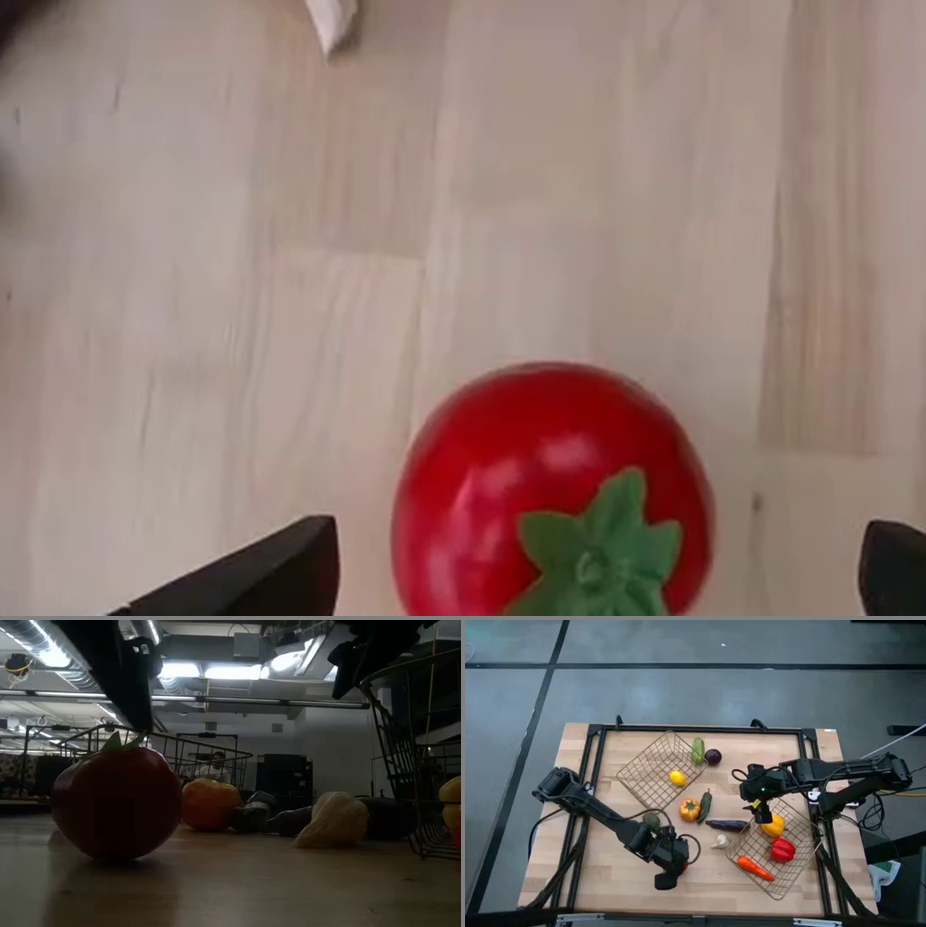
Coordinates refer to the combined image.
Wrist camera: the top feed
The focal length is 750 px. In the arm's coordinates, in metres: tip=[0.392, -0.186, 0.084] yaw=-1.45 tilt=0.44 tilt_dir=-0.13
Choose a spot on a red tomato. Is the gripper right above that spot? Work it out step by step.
Red tomato: pixel (554, 529)
Going straight down, the gripper lands at: (548, 538)
Error right in the image ≈ 0.001 m
Error up in the image ≈ 0.002 m
Image right, in the arm's axes = (cos(yaw), sin(yaw)) = (cos(-1.45), sin(-1.45)) = (0.121, -0.993)
Image up, in the arm's axes = (-sin(yaw), cos(yaw)) = (0.993, 0.121)
Move = error right · image right + error up · image up = 0.001 · (0.121, -0.993) + 0.002 · (0.993, 0.121) = (0.002, -0.001) m
New position = tip + move = (0.392, -0.186) + (0.002, -0.001) = (0.394, -0.187) m
Distance to move = √(0.002² + (-0.001)²) = 0.002 m
Lined up (within 0.02 m)? 0.002 < 0.02, so yes
